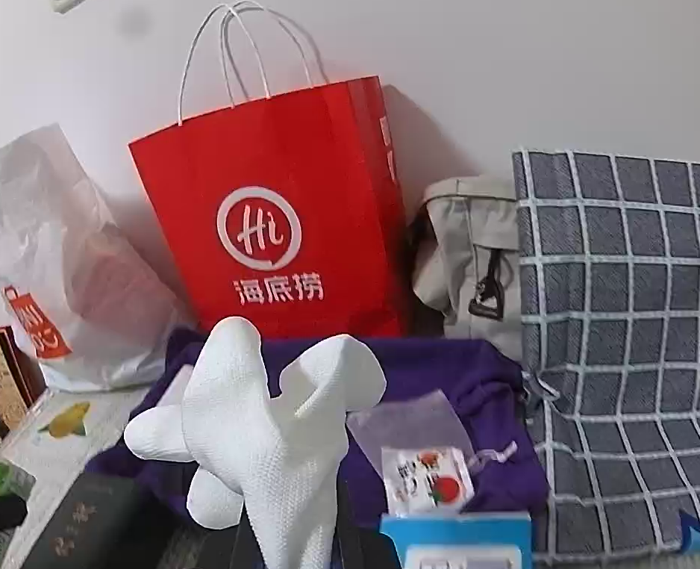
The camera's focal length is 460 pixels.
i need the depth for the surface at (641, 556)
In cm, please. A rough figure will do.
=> Roughly 21 cm.
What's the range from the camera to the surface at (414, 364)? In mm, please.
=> I'd estimate 433 mm.
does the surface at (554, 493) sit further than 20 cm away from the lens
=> Yep.
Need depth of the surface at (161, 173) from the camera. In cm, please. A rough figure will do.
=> Depth: 42 cm.
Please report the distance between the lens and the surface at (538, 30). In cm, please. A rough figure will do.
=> Close to 39 cm.
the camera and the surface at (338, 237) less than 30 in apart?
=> Yep.
